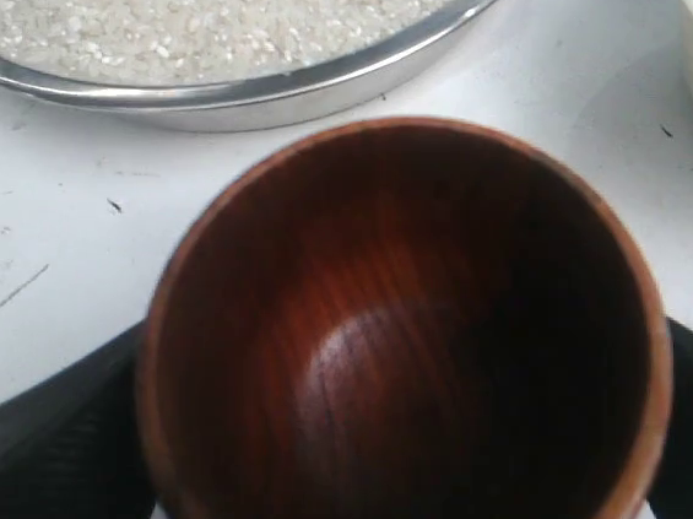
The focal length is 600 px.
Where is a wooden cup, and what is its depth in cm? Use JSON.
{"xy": [404, 338], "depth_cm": 12.7}
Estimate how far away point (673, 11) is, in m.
0.21
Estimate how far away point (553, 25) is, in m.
0.21
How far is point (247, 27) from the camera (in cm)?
17.0
